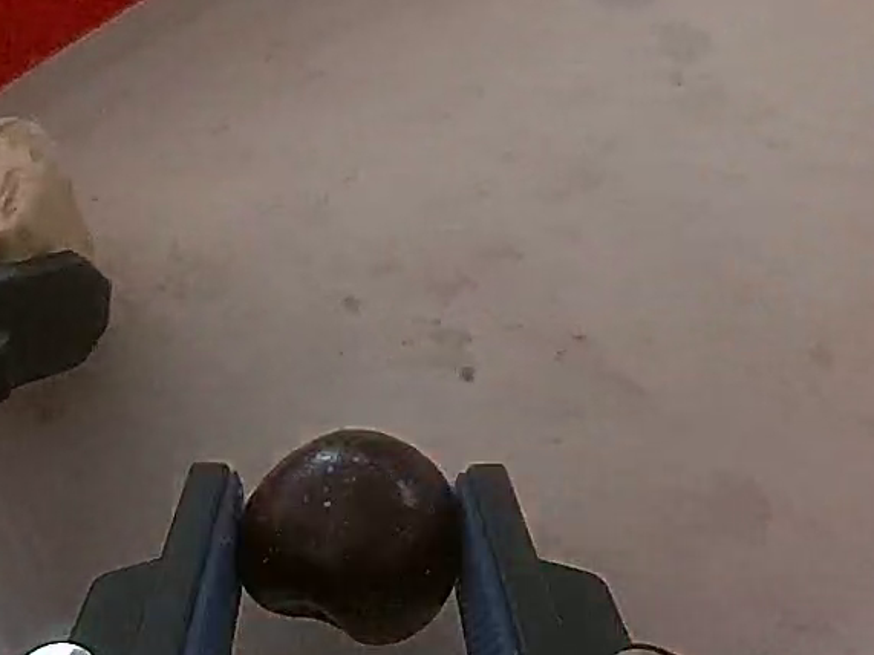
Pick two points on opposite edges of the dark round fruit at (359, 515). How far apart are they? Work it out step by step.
Actual span ≈ 2.4 cm
Endpoints: (324, 620), (387, 436)
Span in the image = √((387 − 324)² + (620 − 436)²) = 194 px
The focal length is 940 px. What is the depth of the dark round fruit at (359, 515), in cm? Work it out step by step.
Depth = focal length × actual span ÷ span in the image = 940 × 2.4 ÷ 194 = 11.6 cm
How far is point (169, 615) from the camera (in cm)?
8.5
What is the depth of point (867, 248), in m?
0.146
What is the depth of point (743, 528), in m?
0.127
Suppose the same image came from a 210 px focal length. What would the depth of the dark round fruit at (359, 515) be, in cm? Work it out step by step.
Depth = focal length × actual span ÷ span in the image = 210 × 2.4 ÷ 194 = 2.6 cm
